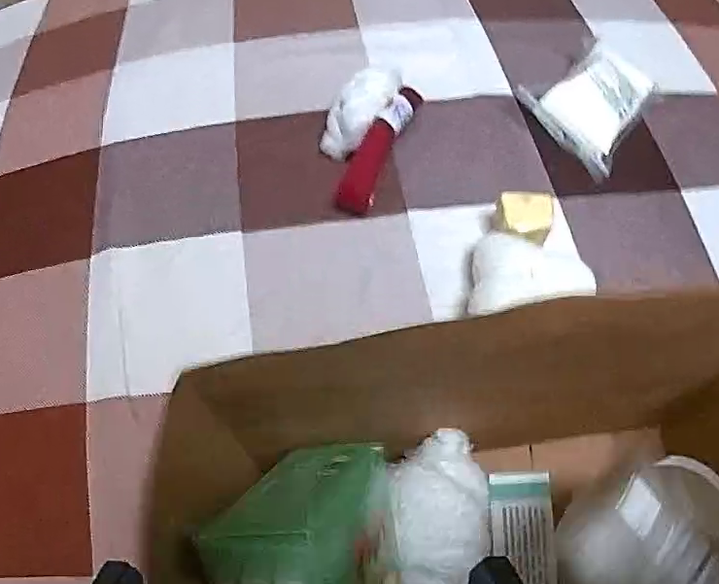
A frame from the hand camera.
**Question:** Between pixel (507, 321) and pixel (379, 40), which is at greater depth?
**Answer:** pixel (379, 40)

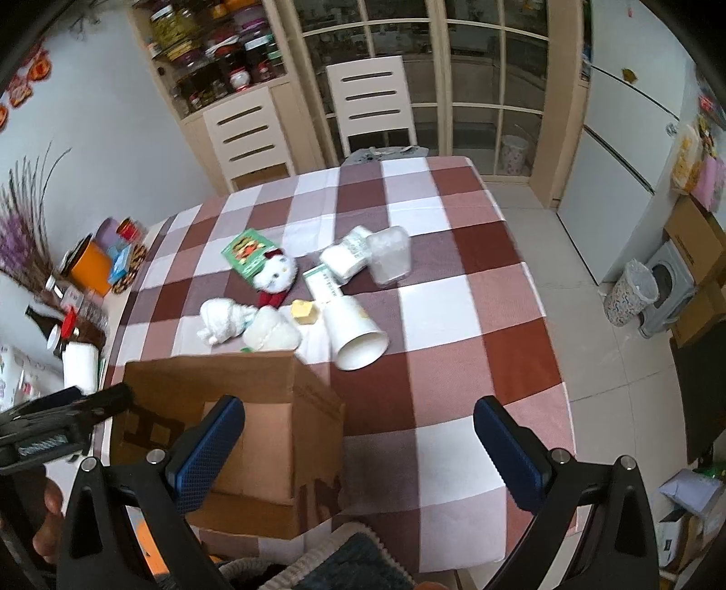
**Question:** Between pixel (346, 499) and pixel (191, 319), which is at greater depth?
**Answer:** pixel (191, 319)

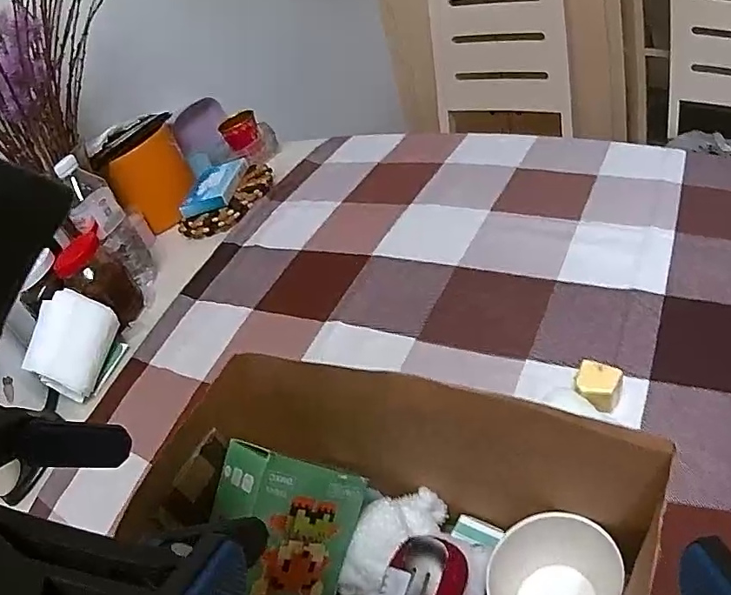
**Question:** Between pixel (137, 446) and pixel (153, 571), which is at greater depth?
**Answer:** pixel (137, 446)

